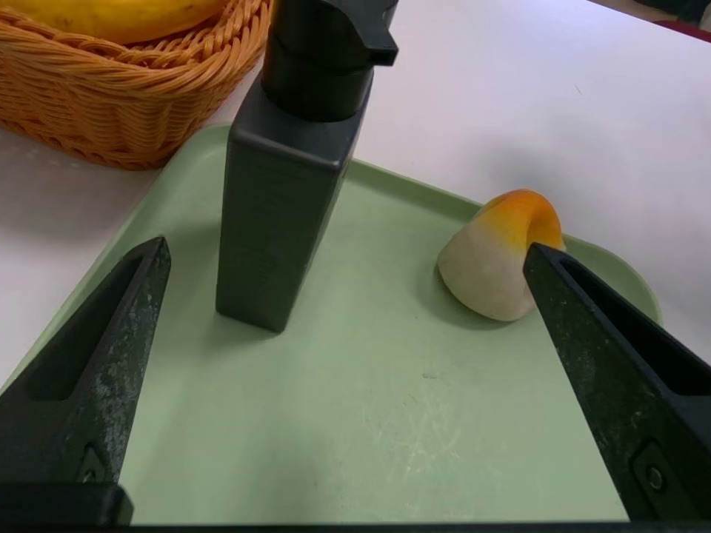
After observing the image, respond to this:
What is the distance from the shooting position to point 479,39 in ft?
1.38

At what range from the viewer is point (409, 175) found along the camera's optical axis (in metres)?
0.30

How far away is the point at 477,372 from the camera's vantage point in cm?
22.5

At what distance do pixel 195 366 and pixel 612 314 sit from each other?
151mm

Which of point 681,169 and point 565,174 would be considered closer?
point 565,174

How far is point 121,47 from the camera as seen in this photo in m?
0.16

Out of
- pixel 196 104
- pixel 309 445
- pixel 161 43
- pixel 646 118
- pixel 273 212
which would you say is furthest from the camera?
pixel 646 118

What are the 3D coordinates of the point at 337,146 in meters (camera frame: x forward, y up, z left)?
(0.136, 0.034, 0.005)

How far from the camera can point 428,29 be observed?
0.41 meters

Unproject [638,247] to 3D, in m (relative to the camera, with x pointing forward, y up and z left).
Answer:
(0.309, 0.012, -0.173)

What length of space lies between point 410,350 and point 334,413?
0.158 ft

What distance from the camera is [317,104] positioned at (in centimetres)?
13.4

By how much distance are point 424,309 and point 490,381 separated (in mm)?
44

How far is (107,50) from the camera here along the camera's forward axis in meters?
0.16

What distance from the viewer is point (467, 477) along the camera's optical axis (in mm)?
195

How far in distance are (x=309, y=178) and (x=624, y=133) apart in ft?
1.12

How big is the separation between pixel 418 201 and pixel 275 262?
135 millimetres

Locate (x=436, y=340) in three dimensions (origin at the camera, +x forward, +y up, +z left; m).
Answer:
(0.229, -0.035, -0.037)

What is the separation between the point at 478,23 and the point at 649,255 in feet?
0.85

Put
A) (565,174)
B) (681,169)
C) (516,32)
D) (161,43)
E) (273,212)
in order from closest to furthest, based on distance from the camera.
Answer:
(273,212)
(161,43)
(565,174)
(681,169)
(516,32)

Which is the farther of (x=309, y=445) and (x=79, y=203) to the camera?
(x=79, y=203)

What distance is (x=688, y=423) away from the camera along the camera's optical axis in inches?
2.95

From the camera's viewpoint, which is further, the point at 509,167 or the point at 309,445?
the point at 509,167
